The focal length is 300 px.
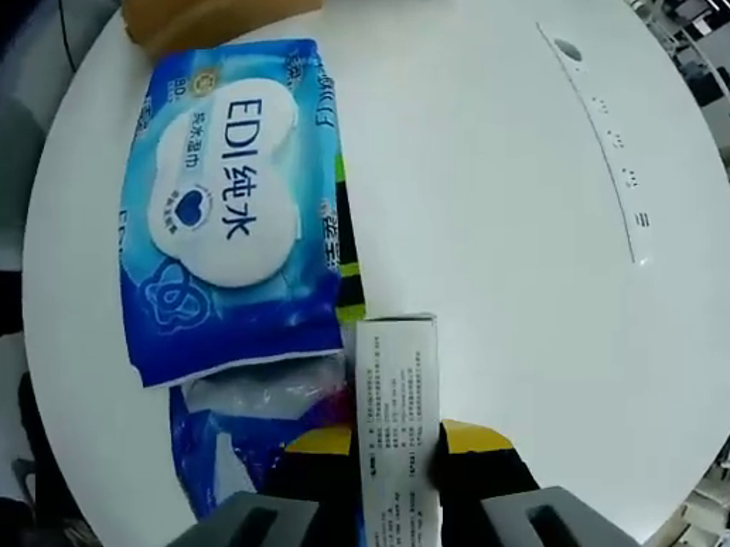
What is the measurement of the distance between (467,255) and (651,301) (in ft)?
0.65

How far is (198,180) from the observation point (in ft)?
0.38

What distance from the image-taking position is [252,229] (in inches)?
4.69

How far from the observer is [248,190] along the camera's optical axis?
0.395 ft

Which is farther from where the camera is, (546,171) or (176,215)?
(546,171)

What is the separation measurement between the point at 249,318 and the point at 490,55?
266 millimetres

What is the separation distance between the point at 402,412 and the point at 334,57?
22.5 centimetres

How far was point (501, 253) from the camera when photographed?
0.17m

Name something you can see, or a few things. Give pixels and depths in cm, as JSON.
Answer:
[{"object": "narrow white carton", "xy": [402, 440], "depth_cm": 8.5}, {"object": "white table", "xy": [539, 284], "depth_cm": 16.6}, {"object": "blue wipes pack", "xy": [228, 198], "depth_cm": 11.8}]

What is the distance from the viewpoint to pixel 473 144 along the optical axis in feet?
0.57

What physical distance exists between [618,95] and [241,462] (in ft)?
1.52

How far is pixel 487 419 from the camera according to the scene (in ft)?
0.50

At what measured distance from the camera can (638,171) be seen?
19.0 cm

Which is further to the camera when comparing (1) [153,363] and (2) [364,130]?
(2) [364,130]

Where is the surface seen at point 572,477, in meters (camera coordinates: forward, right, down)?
(0.150, 0.159, 0.160)

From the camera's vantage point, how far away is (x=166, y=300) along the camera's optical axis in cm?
10.9

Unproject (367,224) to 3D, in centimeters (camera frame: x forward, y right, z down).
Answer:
(16.2, 0.1, -2.7)

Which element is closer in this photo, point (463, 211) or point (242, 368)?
point (242, 368)
